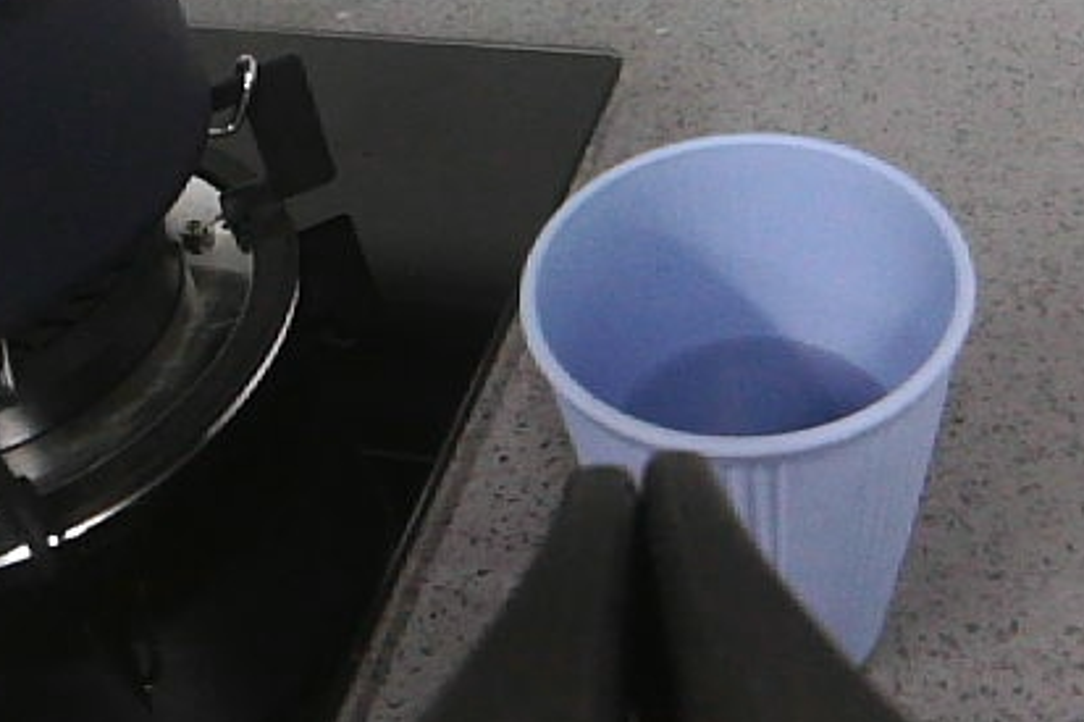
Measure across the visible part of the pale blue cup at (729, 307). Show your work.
Actual size ≈ 8.3 cm
Edge pixels: (576, 197), (930, 452)
Size in the image = √((930 - 576)² + (452 - 197)²) = 436 px
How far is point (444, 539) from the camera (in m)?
0.323
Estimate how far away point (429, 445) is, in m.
0.342
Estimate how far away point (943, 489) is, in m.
0.321
